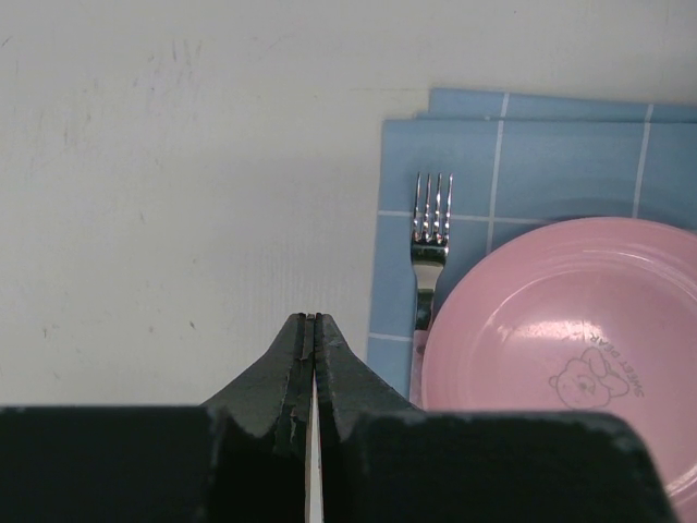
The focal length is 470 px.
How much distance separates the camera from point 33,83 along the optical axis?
37.3 cm

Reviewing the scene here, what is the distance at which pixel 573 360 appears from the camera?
11.62 inches

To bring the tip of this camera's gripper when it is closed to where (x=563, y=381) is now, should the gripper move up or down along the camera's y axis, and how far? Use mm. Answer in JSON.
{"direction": "down", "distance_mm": 64}

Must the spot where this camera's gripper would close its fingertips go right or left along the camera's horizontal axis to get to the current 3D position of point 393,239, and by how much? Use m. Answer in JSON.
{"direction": "right", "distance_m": 0.037}

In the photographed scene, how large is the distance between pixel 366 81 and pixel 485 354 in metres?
0.20

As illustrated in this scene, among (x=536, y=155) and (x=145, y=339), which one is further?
(x=145, y=339)

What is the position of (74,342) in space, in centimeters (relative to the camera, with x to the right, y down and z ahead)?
(-21.7, 6.4, 36.8)

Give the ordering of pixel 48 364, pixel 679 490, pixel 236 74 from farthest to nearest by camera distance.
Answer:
1. pixel 48 364
2. pixel 236 74
3. pixel 679 490

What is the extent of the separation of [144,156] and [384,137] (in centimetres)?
18.5

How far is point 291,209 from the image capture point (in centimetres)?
33.6

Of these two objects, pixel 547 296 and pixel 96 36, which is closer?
pixel 547 296

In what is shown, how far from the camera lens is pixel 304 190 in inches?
13.16

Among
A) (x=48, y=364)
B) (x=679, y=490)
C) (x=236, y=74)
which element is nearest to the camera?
(x=679, y=490)

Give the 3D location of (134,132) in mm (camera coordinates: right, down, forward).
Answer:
(-164, -102, 357)

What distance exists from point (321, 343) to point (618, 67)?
29.3cm

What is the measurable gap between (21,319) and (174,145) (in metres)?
0.20

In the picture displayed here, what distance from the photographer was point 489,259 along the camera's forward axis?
28.1cm

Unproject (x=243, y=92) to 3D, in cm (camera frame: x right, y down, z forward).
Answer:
(-7.5, -12.7, 34.2)

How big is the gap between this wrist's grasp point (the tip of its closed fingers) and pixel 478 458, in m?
0.12

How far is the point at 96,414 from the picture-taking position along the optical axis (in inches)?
1.29

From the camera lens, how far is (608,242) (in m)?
0.28

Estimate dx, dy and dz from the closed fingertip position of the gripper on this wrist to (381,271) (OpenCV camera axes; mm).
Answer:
(29, -5, 174)

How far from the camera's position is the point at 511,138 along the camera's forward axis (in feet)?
1.01

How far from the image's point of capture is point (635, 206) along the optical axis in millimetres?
294

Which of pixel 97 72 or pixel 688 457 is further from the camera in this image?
pixel 97 72

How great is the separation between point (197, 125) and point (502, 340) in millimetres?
262

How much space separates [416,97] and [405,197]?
0.223 feet
